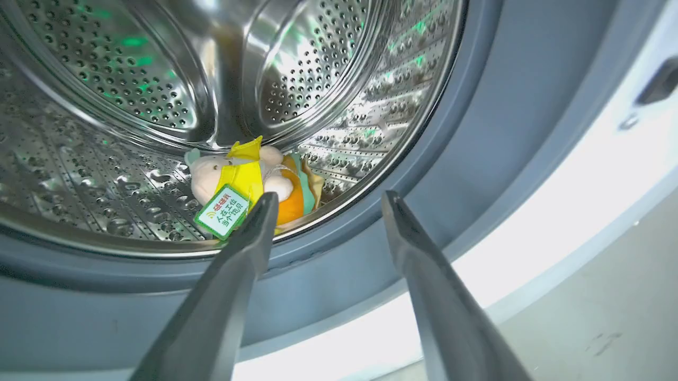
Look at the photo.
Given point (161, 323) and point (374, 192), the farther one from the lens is point (374, 192).
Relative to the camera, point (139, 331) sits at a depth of 6.0 inches.
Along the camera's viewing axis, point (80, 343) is 5.1 inches out.
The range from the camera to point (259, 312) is 7.2 inches.
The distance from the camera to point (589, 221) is 6.5 inches.
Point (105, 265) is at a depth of 6.5 inches.
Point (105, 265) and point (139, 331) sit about 2.0 inches from each other.
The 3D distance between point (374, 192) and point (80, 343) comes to 8.3 inches.
